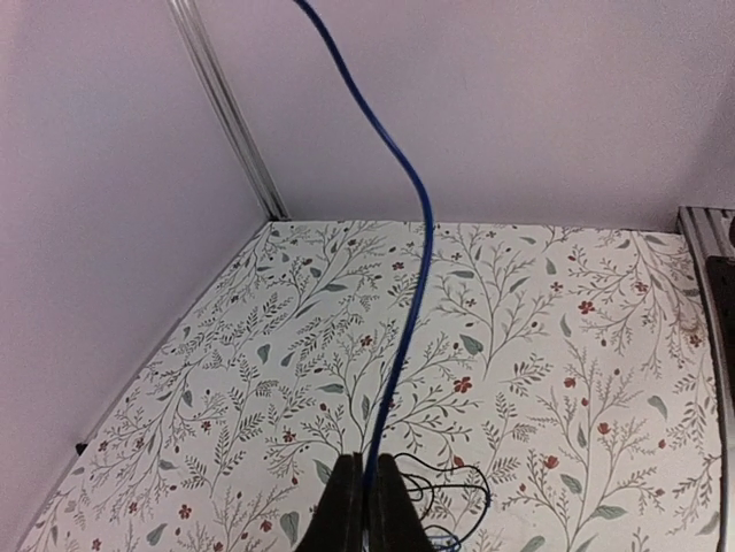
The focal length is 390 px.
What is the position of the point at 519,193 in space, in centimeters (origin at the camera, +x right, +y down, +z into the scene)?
(23.1, -11.4, 54.3)

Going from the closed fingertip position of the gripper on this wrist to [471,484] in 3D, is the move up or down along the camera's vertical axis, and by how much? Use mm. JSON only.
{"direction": "down", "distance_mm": 124}

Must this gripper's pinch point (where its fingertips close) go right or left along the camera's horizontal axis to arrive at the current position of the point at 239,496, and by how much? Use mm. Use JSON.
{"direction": "left", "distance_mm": 122}

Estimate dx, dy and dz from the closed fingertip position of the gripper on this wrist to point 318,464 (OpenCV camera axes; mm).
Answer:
(-43, 130, 243)

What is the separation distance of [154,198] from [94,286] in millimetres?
169

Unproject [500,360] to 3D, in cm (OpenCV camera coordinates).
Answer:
(13.5, 8.9, 36.6)

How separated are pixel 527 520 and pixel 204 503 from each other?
0.995ft

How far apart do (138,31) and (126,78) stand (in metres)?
0.088

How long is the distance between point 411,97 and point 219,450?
513 millimetres

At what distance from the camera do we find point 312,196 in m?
0.731

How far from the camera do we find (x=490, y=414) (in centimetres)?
32.6

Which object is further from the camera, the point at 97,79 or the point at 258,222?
the point at 258,222

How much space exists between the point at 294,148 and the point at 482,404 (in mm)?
529

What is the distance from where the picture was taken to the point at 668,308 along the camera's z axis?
334 mm

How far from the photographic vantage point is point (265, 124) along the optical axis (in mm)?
658

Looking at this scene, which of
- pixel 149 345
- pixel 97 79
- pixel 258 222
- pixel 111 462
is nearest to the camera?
pixel 111 462

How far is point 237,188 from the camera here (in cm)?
70.7

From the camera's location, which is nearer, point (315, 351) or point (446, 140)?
point (315, 351)

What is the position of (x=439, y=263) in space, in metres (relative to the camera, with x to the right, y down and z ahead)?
(0.098, -0.009, 0.504)

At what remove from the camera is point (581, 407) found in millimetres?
298

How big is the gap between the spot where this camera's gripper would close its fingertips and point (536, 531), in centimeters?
24.2

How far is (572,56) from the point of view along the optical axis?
0.382 metres

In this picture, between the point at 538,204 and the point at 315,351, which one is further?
the point at 538,204

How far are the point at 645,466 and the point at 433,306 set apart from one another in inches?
11.30

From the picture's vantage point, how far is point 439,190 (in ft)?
1.978

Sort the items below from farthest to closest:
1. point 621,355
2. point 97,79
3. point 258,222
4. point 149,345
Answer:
point 258,222, point 149,345, point 97,79, point 621,355

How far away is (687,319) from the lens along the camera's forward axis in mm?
314
